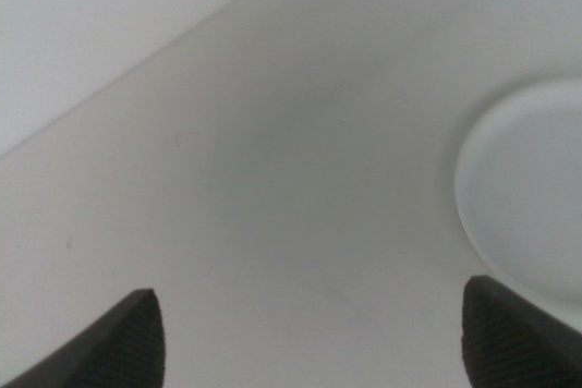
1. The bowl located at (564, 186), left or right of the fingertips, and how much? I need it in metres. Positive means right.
0.200
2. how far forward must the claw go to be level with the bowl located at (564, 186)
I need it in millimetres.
257
